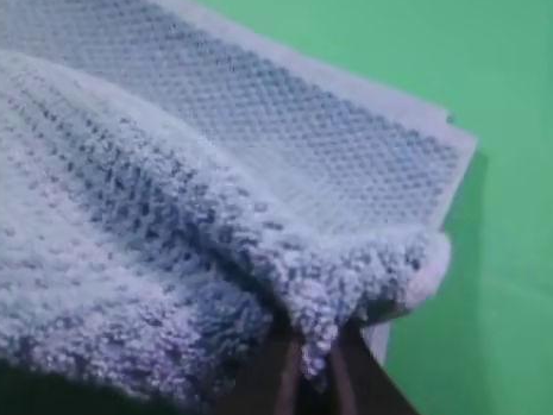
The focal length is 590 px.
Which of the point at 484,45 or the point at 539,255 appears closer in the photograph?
the point at 539,255

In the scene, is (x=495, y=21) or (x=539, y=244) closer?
(x=539, y=244)

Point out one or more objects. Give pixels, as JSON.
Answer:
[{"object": "towel", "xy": [170, 181]}]

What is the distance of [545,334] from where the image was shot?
0.35m

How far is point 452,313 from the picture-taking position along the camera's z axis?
1.145 feet

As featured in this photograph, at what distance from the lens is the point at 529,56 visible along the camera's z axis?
0.40 meters

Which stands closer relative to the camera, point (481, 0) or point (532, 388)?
point (532, 388)

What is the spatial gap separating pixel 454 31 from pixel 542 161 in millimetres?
109

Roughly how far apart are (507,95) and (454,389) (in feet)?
0.64

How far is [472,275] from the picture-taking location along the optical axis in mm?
356

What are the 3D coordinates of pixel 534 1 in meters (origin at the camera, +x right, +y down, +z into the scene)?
(0.186, -0.149, 0.414)

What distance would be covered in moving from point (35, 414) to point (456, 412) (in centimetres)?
22.8

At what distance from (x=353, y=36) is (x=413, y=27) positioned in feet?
0.14

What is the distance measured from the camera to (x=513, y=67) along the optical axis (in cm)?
39.8

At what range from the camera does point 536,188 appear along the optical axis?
0.37 m

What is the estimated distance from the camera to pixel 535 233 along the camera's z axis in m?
0.36

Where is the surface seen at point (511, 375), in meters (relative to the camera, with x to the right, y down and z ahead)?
(0.137, 0.097, 0.339)

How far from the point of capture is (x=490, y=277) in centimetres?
35.5
